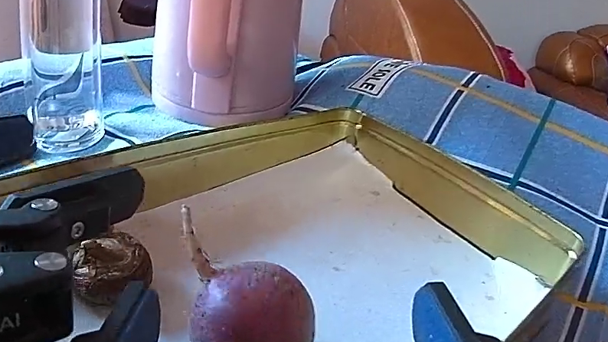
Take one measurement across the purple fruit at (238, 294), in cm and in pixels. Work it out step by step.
Physical size: about 4.0 cm
Edge pixels: (193, 304), (301, 282)
Size in the image = sqrt((301 - 193)^2 + (304 - 282)^2) = 110 px
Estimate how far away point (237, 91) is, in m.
0.392
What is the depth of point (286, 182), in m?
0.309
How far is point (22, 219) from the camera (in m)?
0.104
